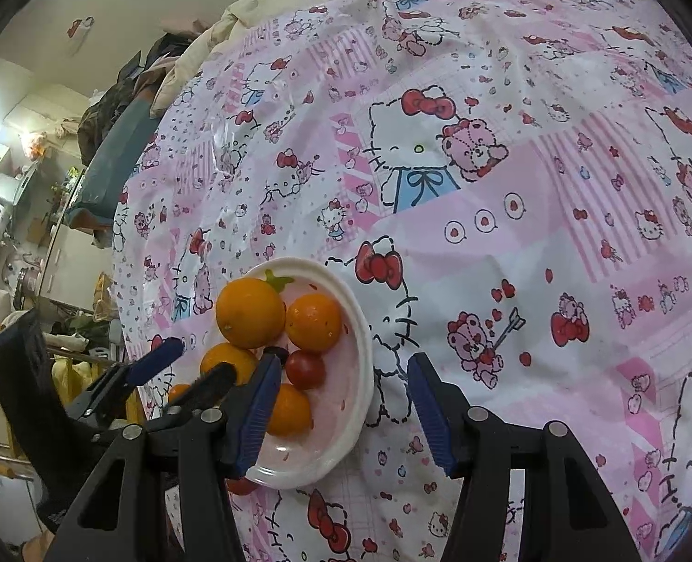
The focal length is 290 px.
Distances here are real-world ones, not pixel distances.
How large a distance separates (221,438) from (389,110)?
0.933ft

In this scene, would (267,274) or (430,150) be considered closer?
(430,150)

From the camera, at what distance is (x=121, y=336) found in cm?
146.4

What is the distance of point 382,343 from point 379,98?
0.241 m

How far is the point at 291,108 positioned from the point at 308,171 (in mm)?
134

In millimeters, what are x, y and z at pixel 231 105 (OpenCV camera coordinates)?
(-189, -294, 385)

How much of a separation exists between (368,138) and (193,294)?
275 mm

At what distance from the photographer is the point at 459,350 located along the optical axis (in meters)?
0.166

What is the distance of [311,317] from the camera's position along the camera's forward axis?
20.0 cm

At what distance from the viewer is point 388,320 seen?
0.626 feet

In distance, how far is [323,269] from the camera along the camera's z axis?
220 mm

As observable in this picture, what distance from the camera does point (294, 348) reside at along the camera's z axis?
0.244m

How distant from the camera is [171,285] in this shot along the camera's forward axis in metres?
0.356

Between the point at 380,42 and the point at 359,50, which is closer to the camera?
the point at 380,42

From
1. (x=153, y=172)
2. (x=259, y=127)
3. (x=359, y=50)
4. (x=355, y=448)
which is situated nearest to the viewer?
(x=355, y=448)

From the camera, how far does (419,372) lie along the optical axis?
0.098 metres

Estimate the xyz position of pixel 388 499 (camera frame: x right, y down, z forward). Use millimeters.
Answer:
(30, 152, 155)

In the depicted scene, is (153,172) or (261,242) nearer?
(261,242)

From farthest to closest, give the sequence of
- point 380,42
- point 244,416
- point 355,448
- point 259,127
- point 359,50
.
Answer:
point 259,127, point 359,50, point 380,42, point 355,448, point 244,416

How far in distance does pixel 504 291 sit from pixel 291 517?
0.252 metres

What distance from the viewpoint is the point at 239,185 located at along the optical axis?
1.054 ft

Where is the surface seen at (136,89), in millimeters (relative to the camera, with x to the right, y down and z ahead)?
(-630, -587, 541)

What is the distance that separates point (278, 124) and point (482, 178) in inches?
10.92
